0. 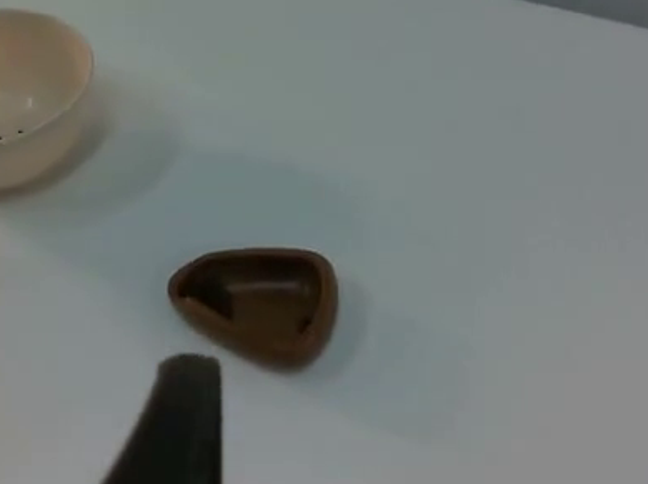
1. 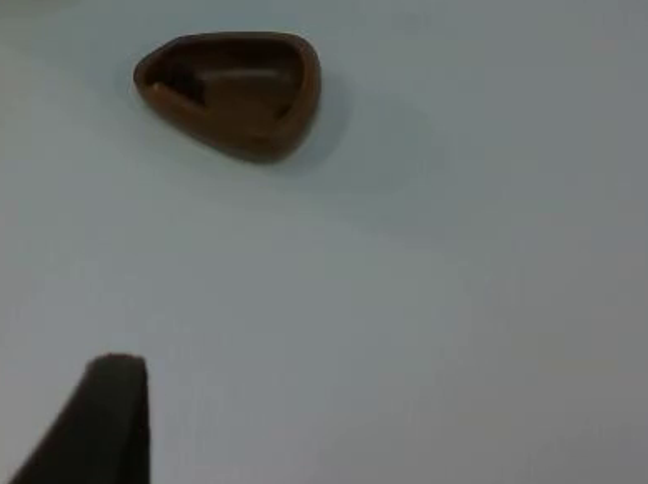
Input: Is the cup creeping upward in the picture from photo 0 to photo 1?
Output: Yes
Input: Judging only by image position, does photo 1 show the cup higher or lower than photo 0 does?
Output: Higher
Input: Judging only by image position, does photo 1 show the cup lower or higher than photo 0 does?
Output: Higher
